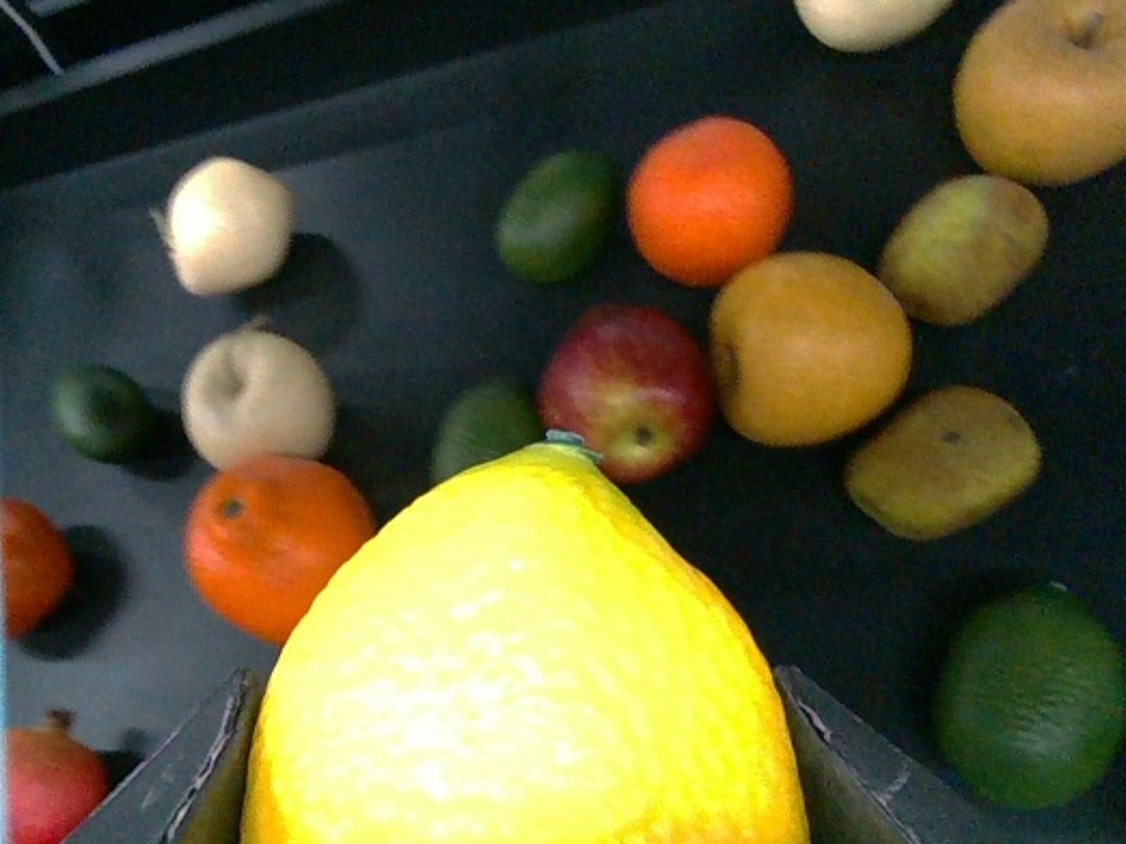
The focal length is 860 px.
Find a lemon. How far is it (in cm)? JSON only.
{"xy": [527, 739], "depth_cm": 7.3}
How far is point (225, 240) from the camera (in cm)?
54.3
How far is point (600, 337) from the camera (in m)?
0.411
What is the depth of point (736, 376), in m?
0.397
